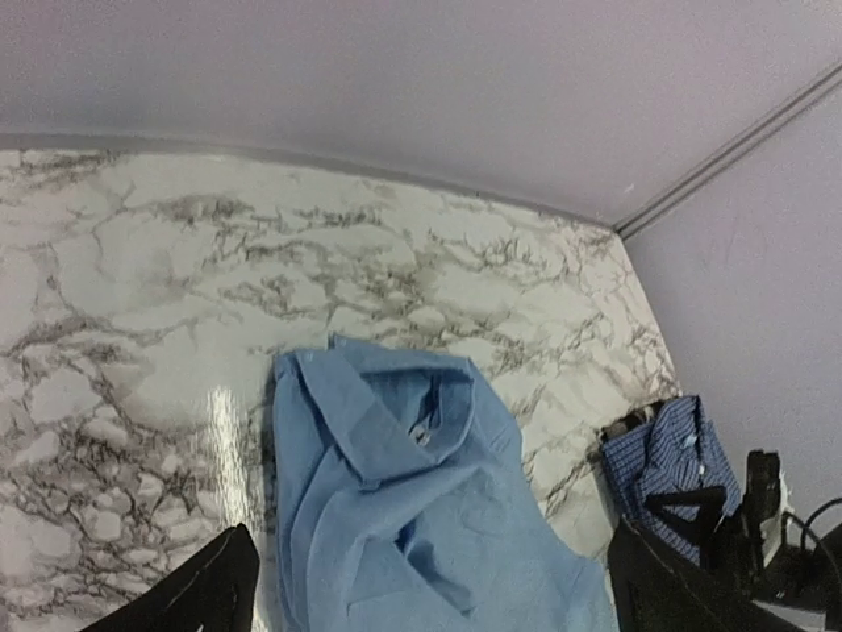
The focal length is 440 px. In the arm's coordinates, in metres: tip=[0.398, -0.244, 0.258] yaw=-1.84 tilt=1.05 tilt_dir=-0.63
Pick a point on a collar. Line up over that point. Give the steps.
Collar: pixel (378, 448)
Where the gripper would land: (255, 545)
Error right in the image ~ 0.067 m
Error up in the image ~ 0.073 m
Image right, in the arm's axes = (cos(yaw), sin(yaw)) = (cos(-1.84), sin(-1.84)) = (-0.266, -0.964)
Image up, in the arm's axes = (-sin(yaw), cos(yaw)) = (0.964, -0.266)
Move = error right * image right + error up * image up = 0.067 * (-0.266, -0.964) + 0.073 * (0.964, -0.266) = (0.053, -0.084) m
New position = tip + move = (0.398, -0.244) + (0.053, -0.084) = (0.451, -0.328) m
Length of the move = sqrt(0.053**2 + (-0.084)**2) = 0.099 m
Already lined up (within 0.02 m)? 0.099 >= 0.02, so no
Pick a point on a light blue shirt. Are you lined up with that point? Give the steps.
Light blue shirt: pixel (454, 527)
Where the gripper would land: (255, 545)
Error right in the image ~ 0.125 m
Error up in the image ~ 0.021 m
Image right, in the arm's axes = (cos(yaw), sin(yaw)) = (cos(-1.84), sin(-1.84)) = (-0.266, -0.964)
Image up, in the arm's axes = (-sin(yaw), cos(yaw)) = (0.964, -0.266)
Move = error right * image right + error up * image up = 0.125 * (-0.266, -0.964) + 0.021 * (0.964, -0.266) = (-0.013, -0.126) m
New position = tip + move = (0.398, -0.244) + (-0.013, -0.126) = (0.385, -0.370) m
Length of the move = sqrt((-0.013)**2 + (-0.126)**2) = 0.127 m
Lined up (within 0.02 m)? 0.127 >= 0.02, so no
